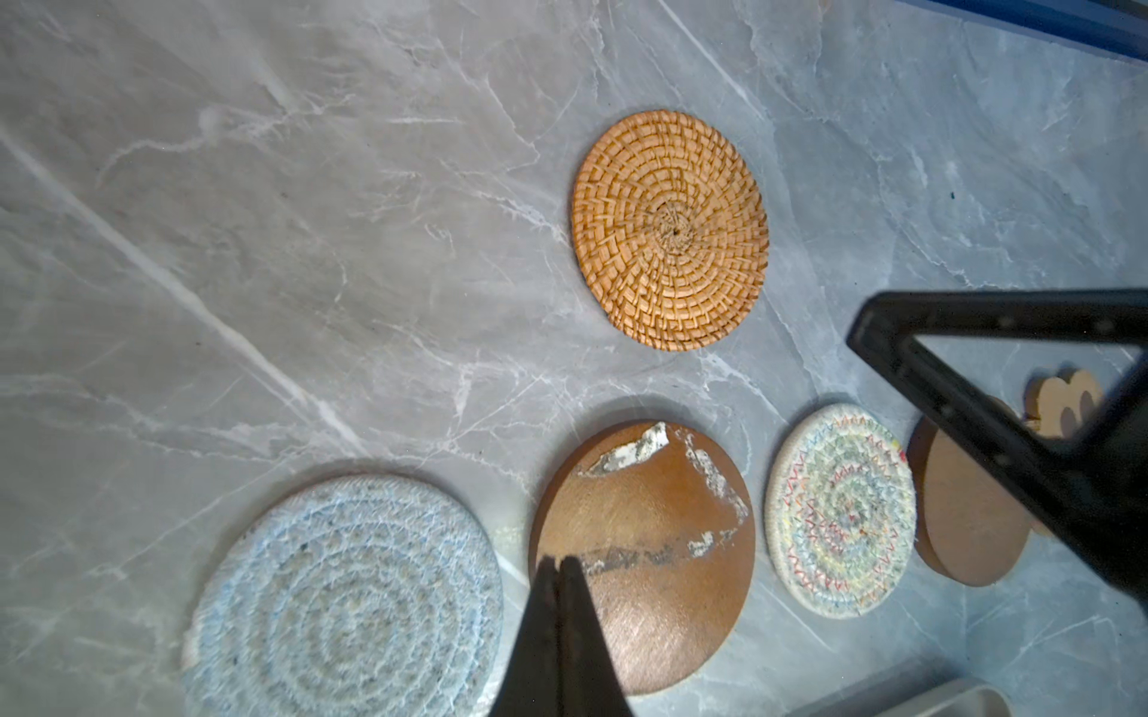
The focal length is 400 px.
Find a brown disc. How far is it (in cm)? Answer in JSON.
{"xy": [643, 506], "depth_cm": 17.5}
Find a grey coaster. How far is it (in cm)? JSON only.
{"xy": [348, 618], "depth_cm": 14.6}
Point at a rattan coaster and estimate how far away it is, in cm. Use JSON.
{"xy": [667, 215], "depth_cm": 19.1}
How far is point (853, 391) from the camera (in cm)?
23.2
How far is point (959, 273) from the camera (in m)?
0.26
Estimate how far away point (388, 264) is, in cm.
15.7
